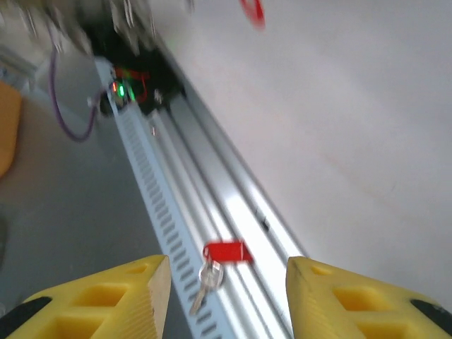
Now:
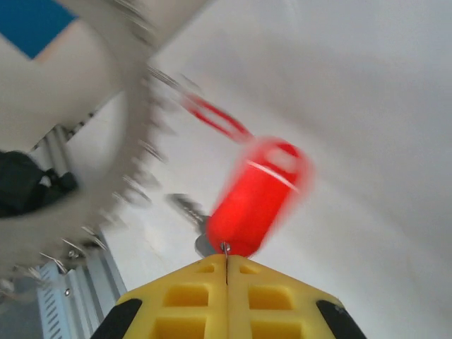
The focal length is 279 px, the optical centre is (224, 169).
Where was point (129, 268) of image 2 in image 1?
[222, 109]
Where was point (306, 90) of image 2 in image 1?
out of view
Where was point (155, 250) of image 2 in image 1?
[252, 91]
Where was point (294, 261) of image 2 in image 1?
[437, 93]
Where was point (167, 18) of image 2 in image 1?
out of view
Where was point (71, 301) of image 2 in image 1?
[157, 140]
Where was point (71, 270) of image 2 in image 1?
[154, 114]
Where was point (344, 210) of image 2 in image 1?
out of view
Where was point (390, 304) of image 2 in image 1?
out of view
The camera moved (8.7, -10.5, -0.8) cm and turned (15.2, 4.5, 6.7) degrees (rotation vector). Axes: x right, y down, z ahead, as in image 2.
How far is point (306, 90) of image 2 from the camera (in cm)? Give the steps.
In image 1: out of view, so can't triangulate
Depth by eye ≈ 35.9 cm
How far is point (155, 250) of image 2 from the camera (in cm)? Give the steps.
In image 1: (252, 91)
Lens distortion: small
Corrected for the turn = (252, 91) rotated by (-15.2, -4.5, -6.7) degrees = (225, 166)
Shift in y = 166 − 250 = -84 px
Pixels from centre = 166 − 169 = -3 px
Depth = (focal length × move down − pixels from centre × move ahead) / shift = (279 × (-10.5) − (-3) × (-0.8)) / (-84) = (-2929.5 − 2.4) / (-84) = -2931.9 / (-84) = 34.9 cm
